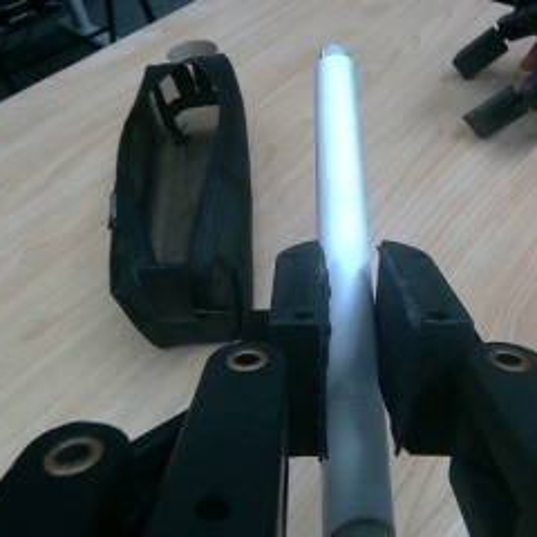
> How far is the black case at column 180, row 206 to the white tube at column 354, row 466 in cm? Roughly is fine.
28
> What's the actual width across the black case at column 180, row 206 in cm? Roughly is fine.
7
> camera to the black case at column 180, row 206 distance pls
Report lengths in cm. Roughly is fine.
34
> Guess how far the white tube at column 354, row 466 is from the lens. Report lengths in cm. Roughly is fine.
9
